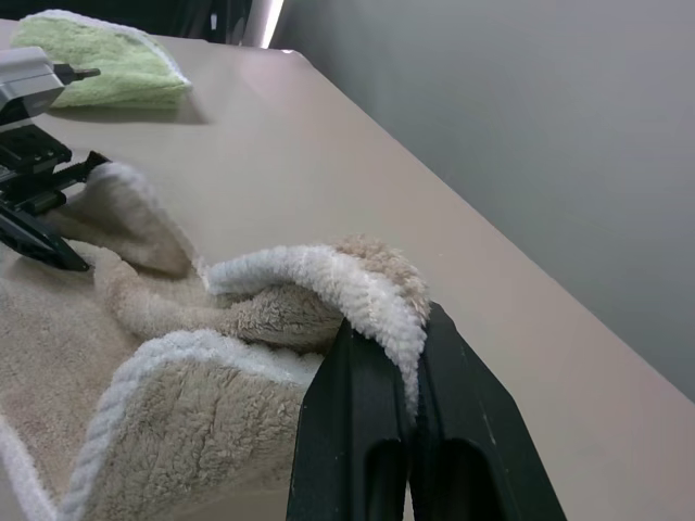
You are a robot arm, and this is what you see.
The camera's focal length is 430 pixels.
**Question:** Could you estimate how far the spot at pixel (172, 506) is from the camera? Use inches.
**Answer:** 3.6 in, roughly.

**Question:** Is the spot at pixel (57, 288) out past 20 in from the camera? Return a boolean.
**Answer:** False

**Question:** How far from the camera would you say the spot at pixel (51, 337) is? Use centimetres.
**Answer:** It's about 26.1 cm away.

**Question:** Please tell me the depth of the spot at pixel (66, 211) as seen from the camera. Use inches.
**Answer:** Depth: 12.3 in.

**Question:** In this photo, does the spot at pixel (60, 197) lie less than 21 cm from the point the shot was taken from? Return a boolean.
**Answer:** False

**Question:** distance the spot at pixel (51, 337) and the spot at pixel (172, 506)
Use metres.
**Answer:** Around 0.220 m.

